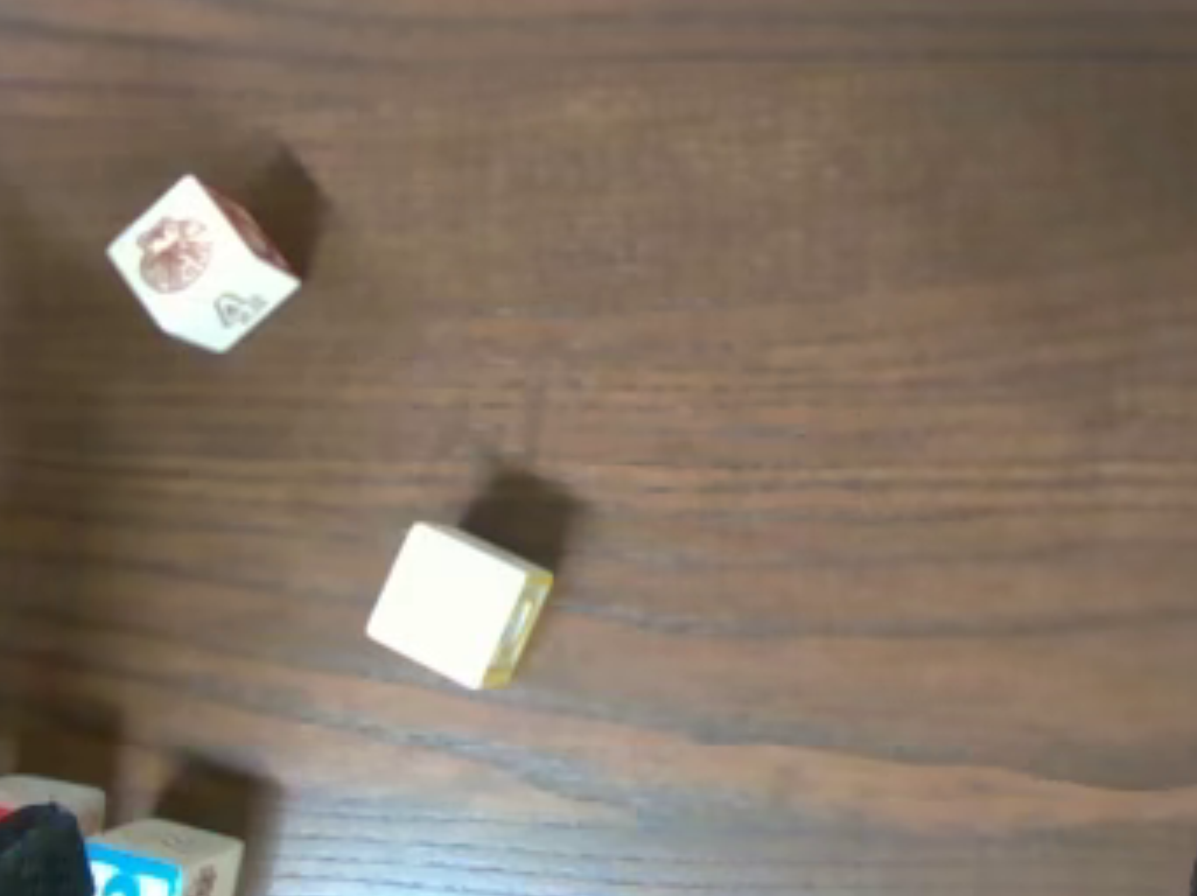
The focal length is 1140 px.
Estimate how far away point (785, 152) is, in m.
0.291
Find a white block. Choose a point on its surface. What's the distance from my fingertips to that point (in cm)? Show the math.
Where the fingertips would meet: pixel (623, 891), depth ≈ 9.5 cm
White block: pixel (463, 596), depth ≈ 26.3 cm
Ahead = object depth - fingertip depth = 26.3 - 9.5 = 16.8 cm
Right of the fingertips ≈ -3.7 cm
Down from the fingertips ≈ -0.7 cm
Distance = √(ahead² + right² + down²) = √(16.8² + (-3.7)² + (-0.7)²) = 17.2 cm
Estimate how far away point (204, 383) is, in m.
0.314
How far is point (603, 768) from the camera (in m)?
0.283
